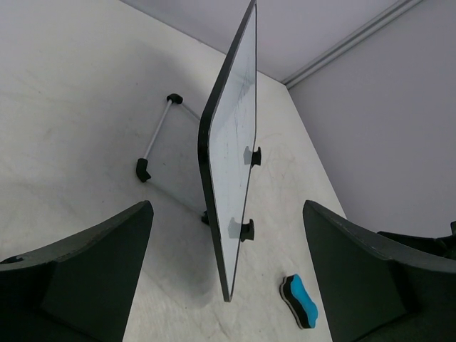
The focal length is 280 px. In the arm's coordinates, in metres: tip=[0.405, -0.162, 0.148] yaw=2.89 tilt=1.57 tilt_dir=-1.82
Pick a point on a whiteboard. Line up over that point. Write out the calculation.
Whiteboard: at (219, 117)
Spot straight below the gripper: (103, 271)
Gap right in the picture ≈ -0.016 m (measured in the arm's xy plane; from this camera angle, the point appears right of the landing spot)
Gap up in the picture ≈ 0.052 m
Picture right, in the arm's axes = (cos(yaw), sin(yaw)) = (cos(2.89), sin(2.89)) = (-0.969, 0.249)
Picture up, in the arm's axes = (-sin(yaw), cos(yaw)) = (-0.249, -0.969)
Move = gap right × picture right + gap up × picture up = -0.016 × (-0.969, 0.249) + 0.052 × (-0.249, -0.969) = (0.003, -0.054) m
New position = tip + move = (0.405, -0.162) + (0.003, -0.054) = (0.408, -0.216) m
Length of the move = √(0.003² + (-0.054)²) = 0.054 m
Lined up already (within 0.02 m)? 0.054 ≥ 0.02, so no
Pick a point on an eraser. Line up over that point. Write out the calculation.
Eraser: at (293, 292)
Spot straight below the gripper: (103, 271)
Gap right in the picture ≈ 0.259 m
Gap up in the picture ≈ 0.037 m (measured in the arm's xy plane; from this camera angle, the point appears below the landing spot)
Picture right, in the arm's axes = (cos(yaw), sin(yaw)) = (cos(2.89), sin(2.89)) = (-0.969, 0.249)
Picture up, in the arm's axes = (-sin(yaw), cos(yaw)) = (-0.249, -0.969)
Move = gap right × picture right + gap up × picture up = 0.259 × (-0.969, 0.249) + 0.037 × (-0.249, -0.969) = (-0.260, 0.029) m
New position = tip + move = (0.405, -0.162) + (-0.260, 0.029) = (0.145, -0.133) m
Length of the move = √((-0.260)² + 0.029²) = 0.262 m
Lined up already (within 0.02 m)? 0.262 ≥ 0.02, so no
